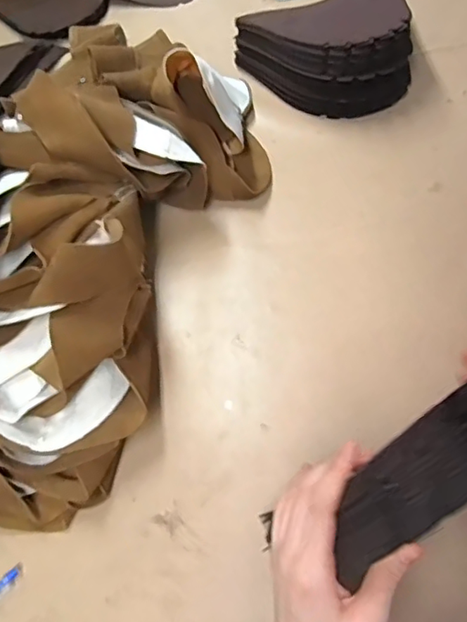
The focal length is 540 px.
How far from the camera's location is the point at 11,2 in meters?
0.941

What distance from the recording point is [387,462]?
12.15 inches

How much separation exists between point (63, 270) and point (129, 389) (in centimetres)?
12.2

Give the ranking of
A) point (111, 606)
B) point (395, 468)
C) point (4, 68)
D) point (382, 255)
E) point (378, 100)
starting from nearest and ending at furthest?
point (395, 468)
point (111, 606)
point (382, 255)
point (378, 100)
point (4, 68)

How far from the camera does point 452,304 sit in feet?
1.826

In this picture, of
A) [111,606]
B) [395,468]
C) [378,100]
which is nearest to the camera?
[395,468]

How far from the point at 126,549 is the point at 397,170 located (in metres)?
0.500

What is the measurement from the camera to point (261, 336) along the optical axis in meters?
0.570

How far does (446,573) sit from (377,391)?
0.513 ft

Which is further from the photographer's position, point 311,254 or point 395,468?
point 311,254

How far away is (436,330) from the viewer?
546mm

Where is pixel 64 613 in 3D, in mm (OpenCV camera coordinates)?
(-137, 245, 480)

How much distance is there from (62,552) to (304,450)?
0.743 ft

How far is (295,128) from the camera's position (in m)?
0.712

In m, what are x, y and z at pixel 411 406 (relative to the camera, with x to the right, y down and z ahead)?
(0.168, 0.088, 0.512)

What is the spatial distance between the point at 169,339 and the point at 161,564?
0.210 meters

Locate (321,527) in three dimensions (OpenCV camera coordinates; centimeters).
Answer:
(5.2, 12.5, 32.8)

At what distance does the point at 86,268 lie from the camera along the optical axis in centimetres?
48.1

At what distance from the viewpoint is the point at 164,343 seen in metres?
0.589

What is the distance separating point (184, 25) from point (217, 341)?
58.7 centimetres

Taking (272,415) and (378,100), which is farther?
(378,100)

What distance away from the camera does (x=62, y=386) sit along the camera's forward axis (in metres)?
0.474

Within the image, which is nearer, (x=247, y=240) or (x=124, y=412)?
(x=124, y=412)
